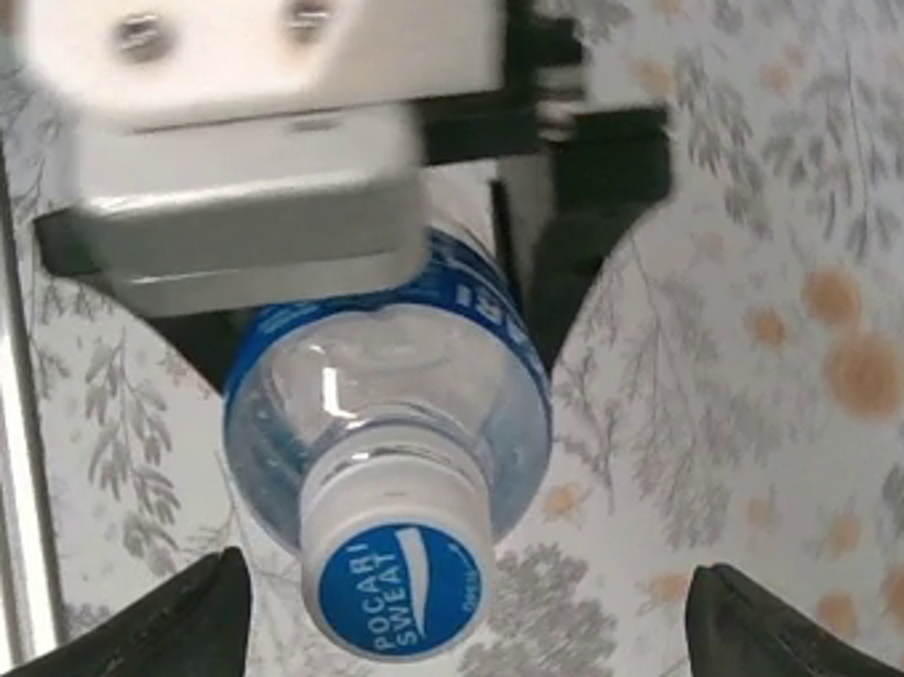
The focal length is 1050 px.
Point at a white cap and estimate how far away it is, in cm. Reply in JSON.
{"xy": [396, 499], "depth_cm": 15.4}
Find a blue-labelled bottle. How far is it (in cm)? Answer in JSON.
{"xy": [388, 414], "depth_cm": 17.6}
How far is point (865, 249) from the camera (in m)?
0.520
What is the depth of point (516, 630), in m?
0.459
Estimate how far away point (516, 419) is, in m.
0.196
